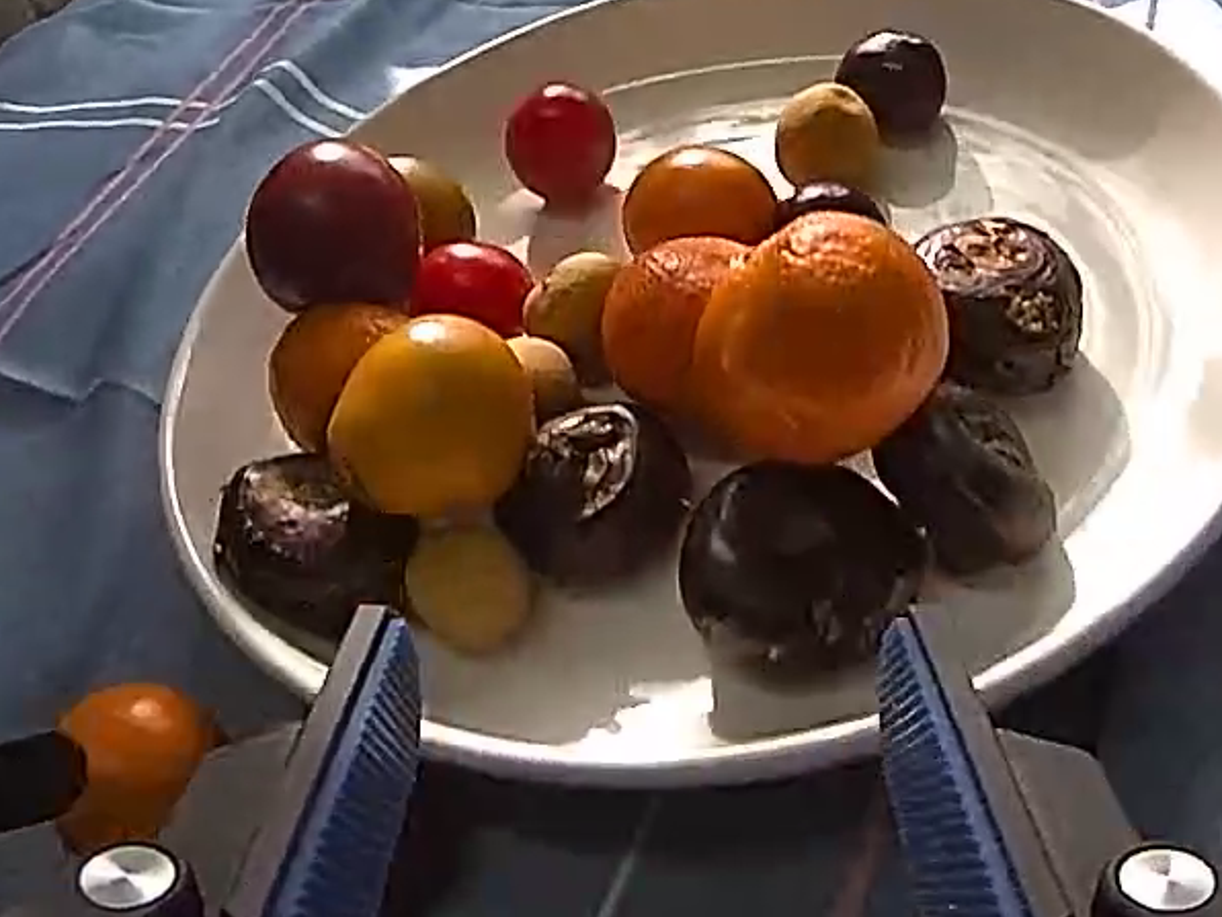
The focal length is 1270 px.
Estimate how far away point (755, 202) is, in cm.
28.9
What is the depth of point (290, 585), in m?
0.230
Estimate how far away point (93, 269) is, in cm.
39.5
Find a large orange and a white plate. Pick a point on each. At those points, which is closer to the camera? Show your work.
Large orange: pixel (823, 335), depth ≈ 20.7 cm
White plate: pixel (1073, 122), depth ≈ 31.3 cm
Comparison: 20.7 < 31.3
Closer: large orange
